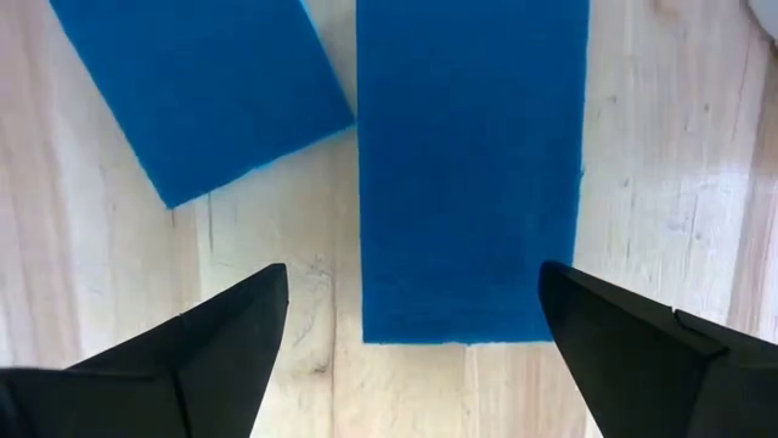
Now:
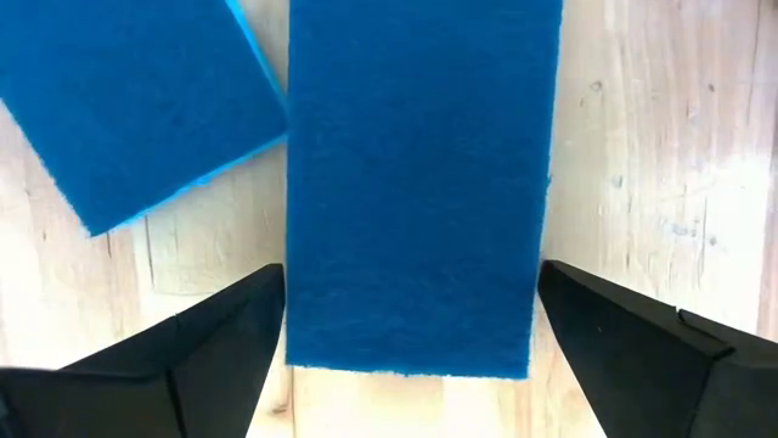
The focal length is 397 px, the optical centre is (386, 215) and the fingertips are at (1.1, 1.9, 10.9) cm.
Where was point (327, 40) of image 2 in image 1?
[394, 56]
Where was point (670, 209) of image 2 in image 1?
[666, 208]
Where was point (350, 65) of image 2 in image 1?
[413, 77]
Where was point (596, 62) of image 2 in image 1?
[613, 80]
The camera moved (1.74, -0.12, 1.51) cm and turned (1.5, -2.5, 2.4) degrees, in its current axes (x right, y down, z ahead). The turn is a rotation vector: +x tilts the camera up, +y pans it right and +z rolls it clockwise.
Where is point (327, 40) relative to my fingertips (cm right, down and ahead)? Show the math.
Same point in image 1: (394, 56)
Lens distortion: small
Without the rotation = (394, 56) rotated by (-1.5, 2.5, -2.4) degrees = (405, 67)
Disparity in x = 405 - 327 = 78 px
Pixels from centre = 405 - 386 = 19 px
Depth = (focal length · move right - pixels from centre · move ahead) / disparity = (397 · 1.74 - 19 · 1.51) / 78 = (690.78 - 28.69) / 78 = 662.09 / 78 = 8.5 cm
Right of the camera = (x - centre x) · depth / focal length = (327 - 386) · 8.5 / 397 = -1.3 cm
Down from the camera = (y - centre y) · depth / focal length = (40 - 215) · 8.5 / 397 = -3.7 cm
From the fingertips = (right, down, depth) - fingertips = (-1.3, -3.7, 8.5) - (1.1, 1.9, 10.9) = (-2.4, -5.6, -2.4) cm
Would the fingertips close on that exact spot? no
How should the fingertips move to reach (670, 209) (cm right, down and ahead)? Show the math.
Same point in image 1: (666, 208)
Lens distortion: small
Without the rotation = (666, 208) rotated by (-1.5, 2.5, -2.4) degrees = (692, 206)
Disparity in x = 692 - 670 = 22 px
Pixels from centre = 692 - 386 = 306 px
Depth = (focal length · move right - pixels from centre · move ahead) / disparity = (397 · 1.74 - 306 · 1.51) / 22 = (690.78 - 462.06) / 22 = 228.72 / 22 = 10.4 cm
Right of the camera = (x - centre x) · depth / focal length = (670 - 386) · 10.4 / 397 = 7.4 cm
Down from the camera = (y - centre y) · depth / focal length = (209 - 215) · 10.4 / 397 = -0.2 cm
From the fingertips = (right, down, depth) - fingertips = (7.4, -0.2, 10.4) - (1.1, 1.9, 10.9) = (6.3, -2.1, -0.5) cm
Would the fingertips close on that exact spot? no
